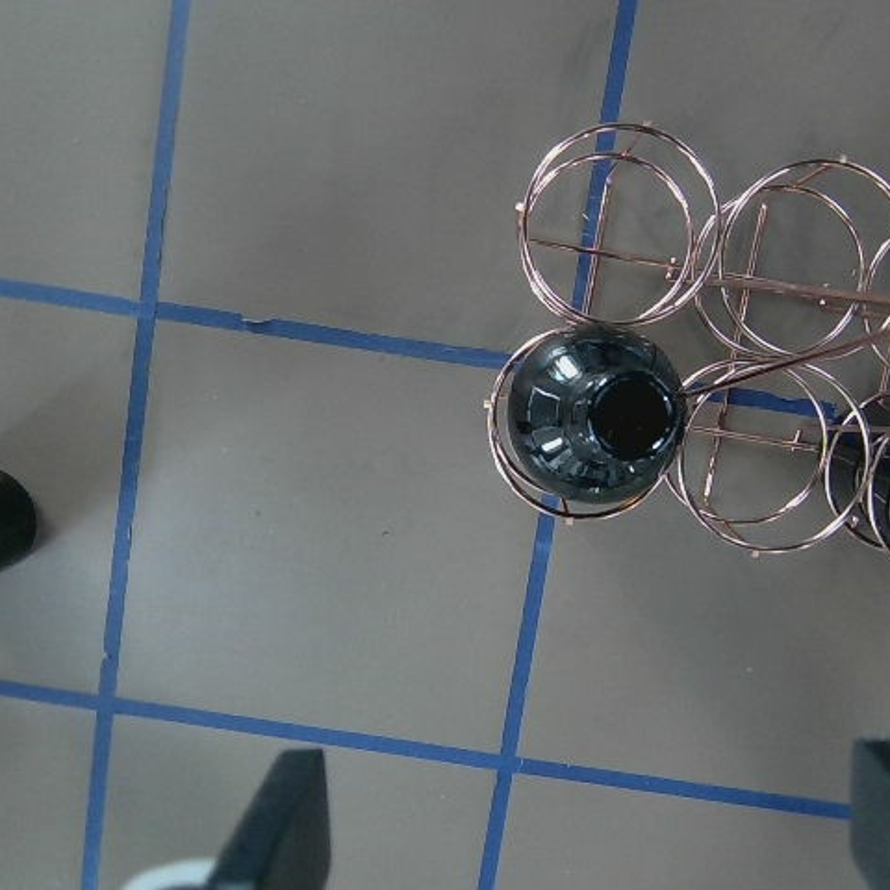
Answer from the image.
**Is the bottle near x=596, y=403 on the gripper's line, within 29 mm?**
no

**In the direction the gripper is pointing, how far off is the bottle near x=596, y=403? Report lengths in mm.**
86

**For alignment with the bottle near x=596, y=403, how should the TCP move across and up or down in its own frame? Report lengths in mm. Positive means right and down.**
9, -63

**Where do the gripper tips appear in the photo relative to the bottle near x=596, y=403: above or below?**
below

